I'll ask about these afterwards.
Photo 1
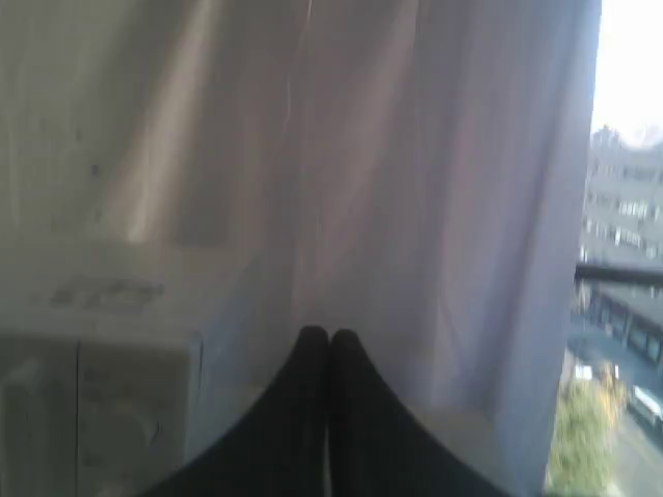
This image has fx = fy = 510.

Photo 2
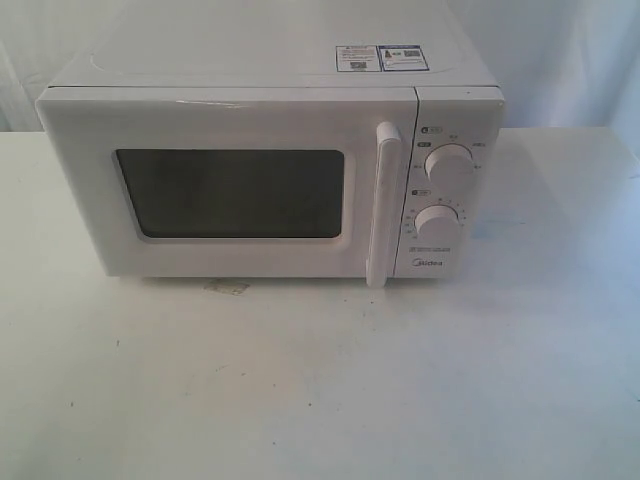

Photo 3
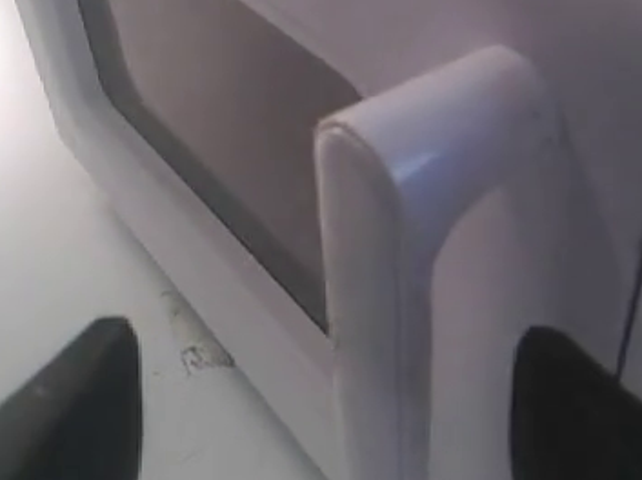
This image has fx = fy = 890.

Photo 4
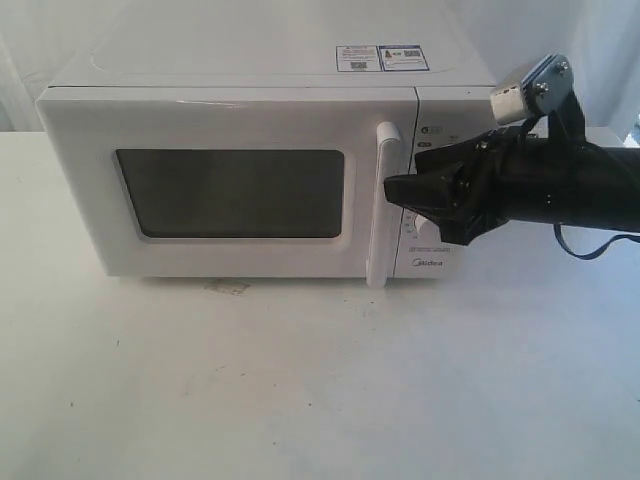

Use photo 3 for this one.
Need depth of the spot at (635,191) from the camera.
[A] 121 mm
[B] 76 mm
[A]
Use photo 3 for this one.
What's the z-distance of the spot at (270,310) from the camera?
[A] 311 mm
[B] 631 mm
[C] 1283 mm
[A]
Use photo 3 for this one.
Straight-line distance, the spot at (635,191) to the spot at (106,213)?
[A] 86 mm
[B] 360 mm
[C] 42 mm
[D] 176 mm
[B]
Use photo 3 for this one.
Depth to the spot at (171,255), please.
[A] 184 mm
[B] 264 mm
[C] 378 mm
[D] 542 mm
[C]
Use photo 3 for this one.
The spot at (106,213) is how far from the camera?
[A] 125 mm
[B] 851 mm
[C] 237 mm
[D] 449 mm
[D]
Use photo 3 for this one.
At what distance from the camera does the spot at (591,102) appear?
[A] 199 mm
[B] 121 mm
[B]
